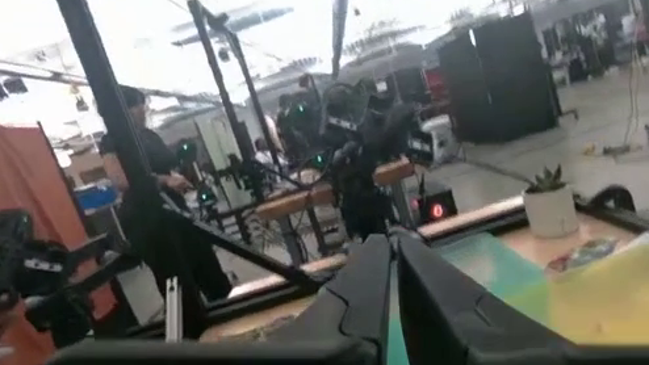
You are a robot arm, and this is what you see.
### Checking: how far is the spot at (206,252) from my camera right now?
About 0.83 m from the camera.

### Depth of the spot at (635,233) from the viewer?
0.57 m from the camera.

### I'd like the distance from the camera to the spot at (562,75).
5.12 m.

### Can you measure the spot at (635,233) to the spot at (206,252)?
I'd say 0.72 m.

